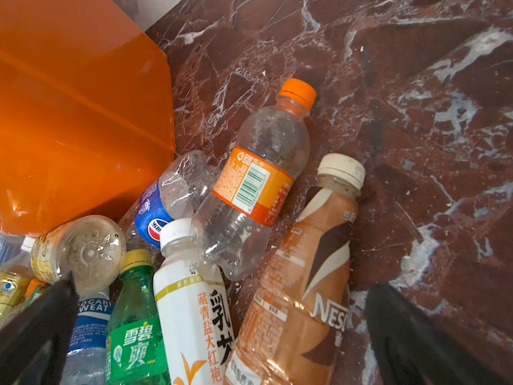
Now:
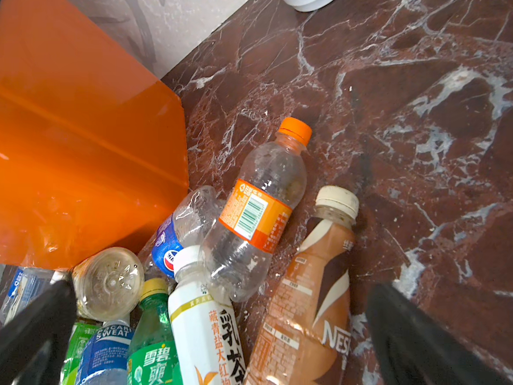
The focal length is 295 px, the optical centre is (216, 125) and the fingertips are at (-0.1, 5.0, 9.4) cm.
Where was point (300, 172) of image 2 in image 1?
[304, 140]
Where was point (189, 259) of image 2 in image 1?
[178, 233]
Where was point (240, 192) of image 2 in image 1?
[238, 161]
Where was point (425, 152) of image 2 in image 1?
[445, 120]
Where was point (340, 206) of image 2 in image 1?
[344, 175]
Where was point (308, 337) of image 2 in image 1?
[298, 309]
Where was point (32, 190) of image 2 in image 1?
out of view
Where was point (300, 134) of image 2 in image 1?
[304, 97]
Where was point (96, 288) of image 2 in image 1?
[72, 259]
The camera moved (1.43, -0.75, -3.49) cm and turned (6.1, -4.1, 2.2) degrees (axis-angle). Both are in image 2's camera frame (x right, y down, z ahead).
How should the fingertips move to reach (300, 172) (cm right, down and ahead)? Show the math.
Match in image 1: (304, 140)
Lens distortion: small
With the camera's turn undone = (304, 140) rotated by (-6.1, 4.1, -2.2) degrees = (330, 169)
Shift in x = 330 - 300 = 30 px
Pixels from centre = 330 - 216 = 114 px
Depth = (focal length × move right - pixels from centre × move ahead) / shift = (295 × 1.43 - 114 × (-3.49)) / 30 = (421.85 - (-397.86)) / 30 = 819.71 / 30 = 27.3 cm
Right of the camera ≈ 7.8 cm
Down from the camera ≈ 4.1 cm
Offset = (right, down, depth) - fingertips = (7.8, 4.1, 27.3) - (-0.1, 5.0, 9.4) = (7.9, -0.9, 17.9) cm
Would closing now pinch that exact spot? no
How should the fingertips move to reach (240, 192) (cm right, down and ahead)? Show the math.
Match in image 1: (238, 161)
Lens distortion: small
With the camera's turn undone = (238, 161) rotated by (-6.1, 4.1, -2.2) degrees = (262, 193)
Shift in x = 262 - 240 = 22 px
Pixels from centre = 262 - 216 = 46 px
Depth = (focal length × move right - pixels from centre × move ahead) / shift = (295 × 1.43 - 46 × (-3.49)) / 22 = (421.85 - (-160.54)) / 22 = 582.39 / 22 = 26.5 cm
Right of the camera ≈ 2.1 cm
Down from the camera ≈ 5.6 cm
Offset = (right, down, depth) - fingertips = (2.1, 5.6, 26.5) - (-0.1, 5.0, 9.4) = (2.2, 0.6, 17.1) cm
Would closing now pinch that exact spot? no
